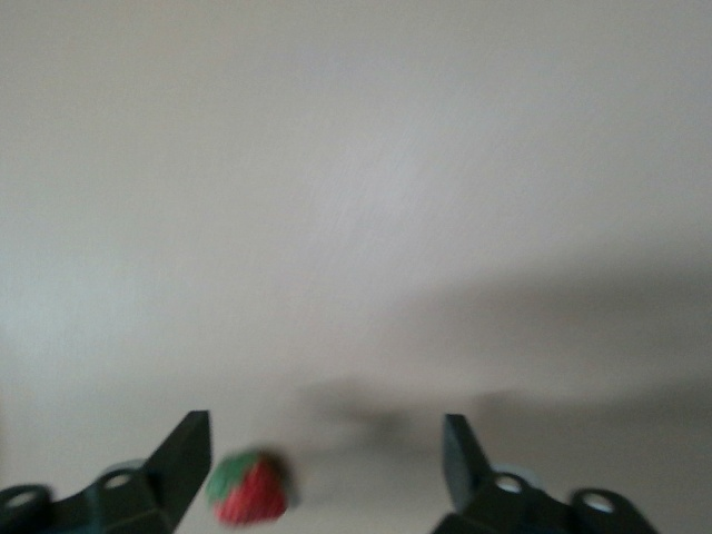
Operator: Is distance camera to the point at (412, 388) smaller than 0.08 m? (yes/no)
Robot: no
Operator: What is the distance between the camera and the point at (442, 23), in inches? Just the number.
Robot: 7.1
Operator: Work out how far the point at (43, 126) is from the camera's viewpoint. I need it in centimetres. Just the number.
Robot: 26.0
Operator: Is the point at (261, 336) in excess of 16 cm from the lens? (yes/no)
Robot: yes
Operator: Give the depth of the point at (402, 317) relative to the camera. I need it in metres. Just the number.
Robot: 0.194
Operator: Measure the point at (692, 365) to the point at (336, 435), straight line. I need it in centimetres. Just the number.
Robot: 15.1
